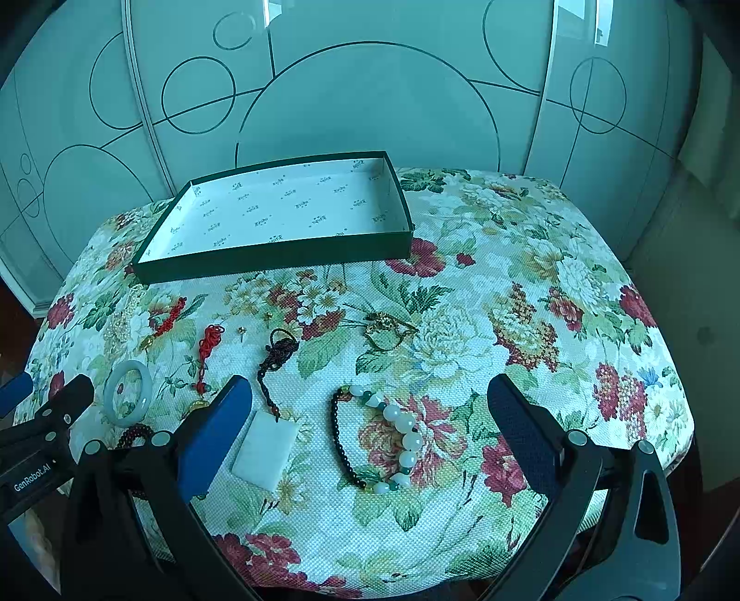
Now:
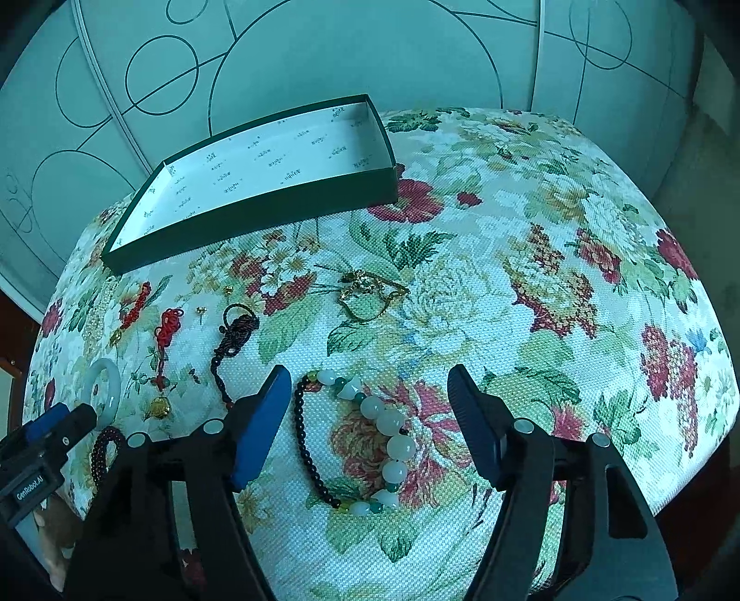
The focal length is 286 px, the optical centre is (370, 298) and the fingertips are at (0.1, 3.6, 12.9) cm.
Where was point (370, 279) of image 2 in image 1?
[389, 320]
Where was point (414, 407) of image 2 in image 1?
[421, 414]
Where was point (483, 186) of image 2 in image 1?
[477, 249]
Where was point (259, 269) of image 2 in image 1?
[295, 301]
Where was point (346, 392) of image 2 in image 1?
[372, 402]
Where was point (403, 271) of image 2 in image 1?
[413, 315]
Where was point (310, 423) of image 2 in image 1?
[342, 424]
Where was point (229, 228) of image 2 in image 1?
[264, 262]
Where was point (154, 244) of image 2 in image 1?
[188, 263]
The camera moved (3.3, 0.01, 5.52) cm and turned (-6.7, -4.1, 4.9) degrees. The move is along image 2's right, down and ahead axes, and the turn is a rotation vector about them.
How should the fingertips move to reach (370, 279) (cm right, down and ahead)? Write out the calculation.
In image 1: (389, 320)
Lens distortion: small
With the camera's turn undone = (389, 320) rotated by (6.7, 4.1, -4.9) degrees = (410, 284)
Parallax in x = 410 - 370 = 40 px
Pixels from centre = 410 - 370 = 40 px
Depth = (focal length * move right - pixels from centre * move ahead) / parallax = (286 * 3.3 - 40 * 5.52) / 40 = (943.8 - 220.8) / 40 = 723 / 40 = 18.1 cm
Right of the camera = (x - centre x) * depth / focal length = (370 - 370) * 18.1 / 286 = 0.0 cm
Down from the camera = (y - centre y) * depth / focal length = (279 - 298) * 18.1 / 286 = -1.2 cm
Offset = (right, down, depth) - fingertips = (0.0, -1.2, 18.1) - (0.1, 3.6, 12.9) = (-0.1, -4.8, 5.2) cm
Between the fingers? no
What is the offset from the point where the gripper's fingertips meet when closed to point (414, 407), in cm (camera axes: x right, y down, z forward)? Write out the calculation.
In image 1: (421, 414)
Lens distortion: too large to triangulate
Estimated depth: about 13.9 cm
Right of the camera: about 2.3 cm
Down from the camera: about 5.7 cm
Offset = (right, down, depth) - fingertips = (2.3, 5.7, 13.9) - (0.1, 3.6, 12.9) = (2.2, 2.1, 1.0) cm
Between the fingers? no
